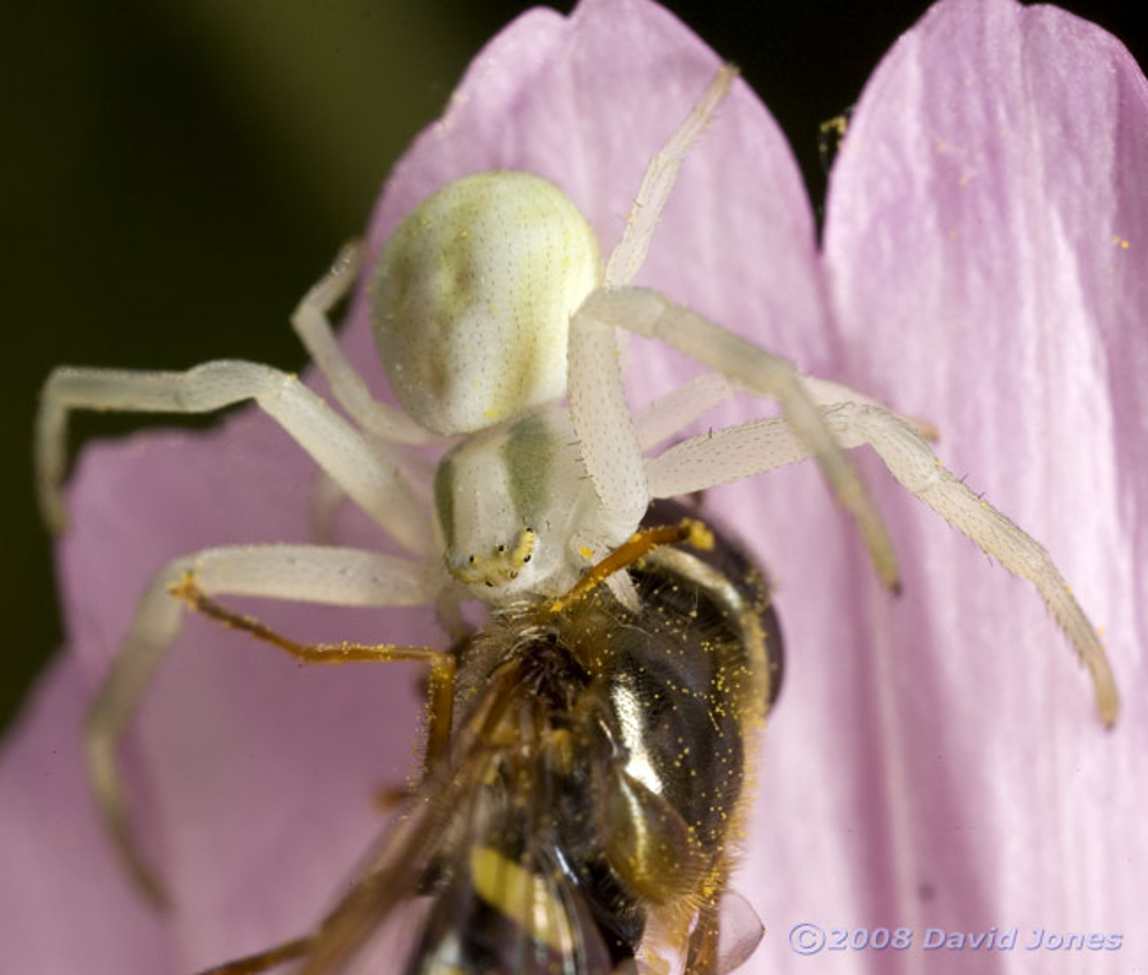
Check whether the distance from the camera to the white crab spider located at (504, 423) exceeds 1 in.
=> yes
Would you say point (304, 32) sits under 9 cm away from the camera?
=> yes
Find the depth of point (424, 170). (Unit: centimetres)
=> 4.6 cm
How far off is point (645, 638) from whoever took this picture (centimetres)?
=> 3.7 cm
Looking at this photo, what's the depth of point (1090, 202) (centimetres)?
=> 4.1 cm
